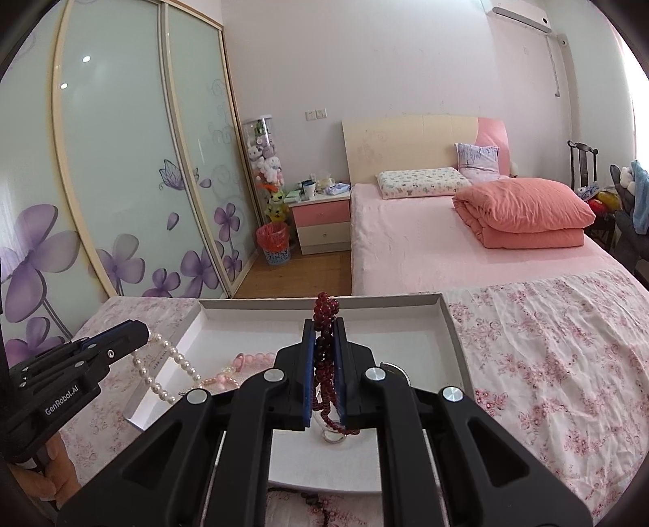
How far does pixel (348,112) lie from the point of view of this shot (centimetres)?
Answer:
roughly 173.9 centimetres
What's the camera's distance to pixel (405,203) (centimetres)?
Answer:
roughly 146.4 centimetres
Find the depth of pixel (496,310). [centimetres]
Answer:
roughly 25.7 centimetres
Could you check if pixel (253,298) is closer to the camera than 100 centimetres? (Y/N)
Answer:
N
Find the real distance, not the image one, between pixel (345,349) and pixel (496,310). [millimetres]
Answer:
roughly 267 millimetres
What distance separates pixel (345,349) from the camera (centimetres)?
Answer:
roughly 9.3 centimetres
